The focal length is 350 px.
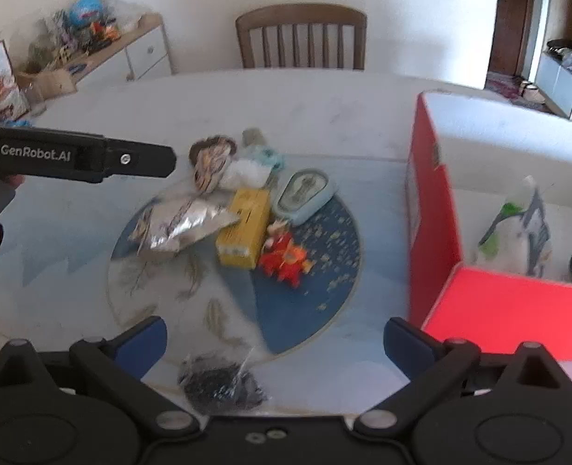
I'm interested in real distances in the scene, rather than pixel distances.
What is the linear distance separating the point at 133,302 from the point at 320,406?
0.18 meters

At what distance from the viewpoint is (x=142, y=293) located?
288 millimetres

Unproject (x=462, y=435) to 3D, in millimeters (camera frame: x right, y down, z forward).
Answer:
(31, 35, 47)

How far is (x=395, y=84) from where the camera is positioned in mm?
546

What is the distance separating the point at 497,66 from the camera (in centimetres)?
238.5

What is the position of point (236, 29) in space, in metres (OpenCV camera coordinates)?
(-0.164, -0.693, 1.031)

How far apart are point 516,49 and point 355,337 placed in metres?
3.26

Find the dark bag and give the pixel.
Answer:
[219,388]

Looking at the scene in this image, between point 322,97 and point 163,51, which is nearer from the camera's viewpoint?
point 322,97

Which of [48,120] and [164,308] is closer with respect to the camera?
[164,308]

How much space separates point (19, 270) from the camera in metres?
0.32

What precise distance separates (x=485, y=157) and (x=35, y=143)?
0.38 metres

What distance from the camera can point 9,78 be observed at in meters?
0.59

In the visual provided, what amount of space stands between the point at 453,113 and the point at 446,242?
0.18 metres

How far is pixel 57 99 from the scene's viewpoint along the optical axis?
696 millimetres

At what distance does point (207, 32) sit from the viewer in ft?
3.77

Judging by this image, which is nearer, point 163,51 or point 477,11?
point 477,11

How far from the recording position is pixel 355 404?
21.3 centimetres
